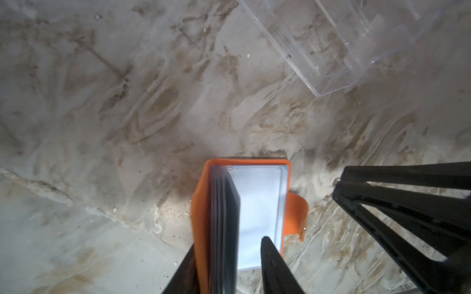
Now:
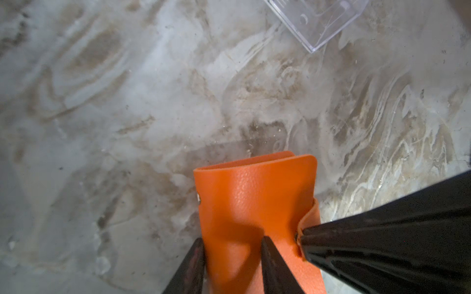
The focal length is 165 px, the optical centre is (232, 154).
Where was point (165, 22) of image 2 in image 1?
[207, 79]
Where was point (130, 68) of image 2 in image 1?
[182, 111]
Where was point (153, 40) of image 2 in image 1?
[198, 91]
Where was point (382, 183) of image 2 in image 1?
hidden
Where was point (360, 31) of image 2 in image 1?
[369, 76]
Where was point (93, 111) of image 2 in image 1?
[159, 138]
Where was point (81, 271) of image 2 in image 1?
[147, 230]
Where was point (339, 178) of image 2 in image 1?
[326, 196]
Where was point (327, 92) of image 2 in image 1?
[327, 129]
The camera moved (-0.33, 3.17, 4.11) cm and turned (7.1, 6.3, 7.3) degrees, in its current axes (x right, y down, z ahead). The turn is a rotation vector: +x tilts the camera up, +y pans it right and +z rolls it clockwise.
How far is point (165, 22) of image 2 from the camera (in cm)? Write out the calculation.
Same point in image 1: (207, 79)
Lens distortion: small, but non-square pixels can throw off triangulation
Estimated depth ≈ 8.9 cm
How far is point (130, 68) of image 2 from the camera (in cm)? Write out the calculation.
Same point in image 1: (182, 111)
Lens distortion: small, but non-square pixels can throw off triangulation
Estimated depth ≈ 8.4 cm
